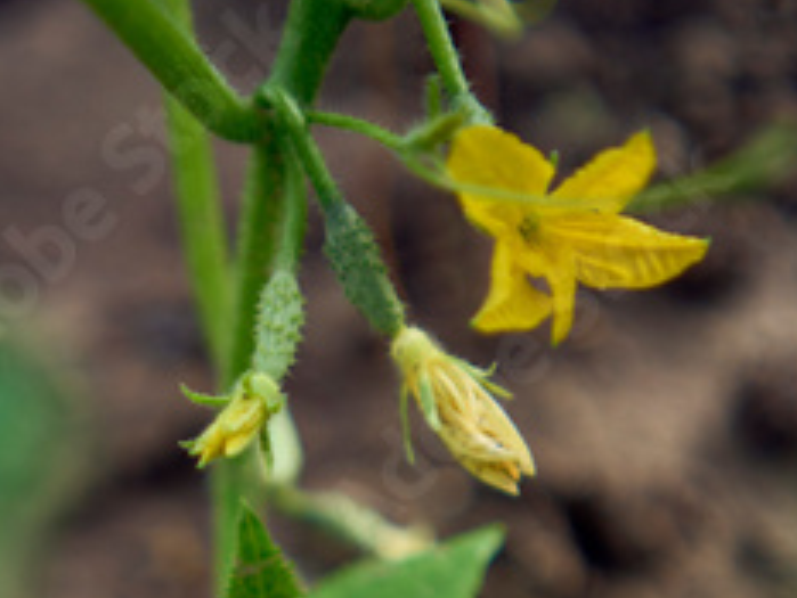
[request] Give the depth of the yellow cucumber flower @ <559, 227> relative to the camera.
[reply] About 14.4 in.
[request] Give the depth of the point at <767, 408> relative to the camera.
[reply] About 22.7 in.
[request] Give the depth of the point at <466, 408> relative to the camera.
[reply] About 14.5 in.
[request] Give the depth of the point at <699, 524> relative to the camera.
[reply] About 22.3 in.
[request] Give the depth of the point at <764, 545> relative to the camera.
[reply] About 22.1 in.
